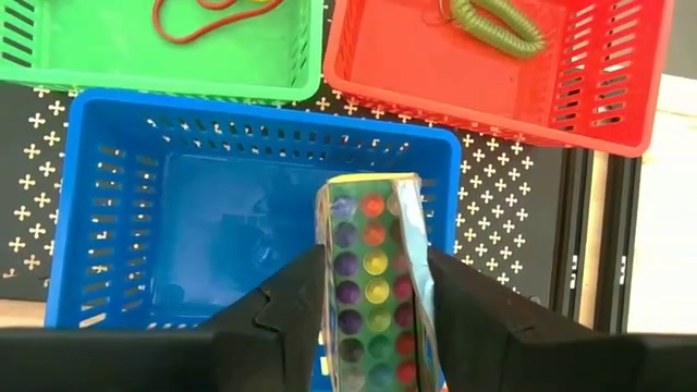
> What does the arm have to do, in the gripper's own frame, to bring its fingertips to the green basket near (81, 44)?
left by 5.8 in, then up by 2.6 in, then forward by 4.0 in
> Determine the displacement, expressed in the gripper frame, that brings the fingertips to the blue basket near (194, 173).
left by 3.6 in, then up by 0.1 in, then forward by 3.3 in
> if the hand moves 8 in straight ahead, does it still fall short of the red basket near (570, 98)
nope
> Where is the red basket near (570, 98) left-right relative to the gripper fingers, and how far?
right by 4.7 in
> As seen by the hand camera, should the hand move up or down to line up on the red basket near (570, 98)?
up
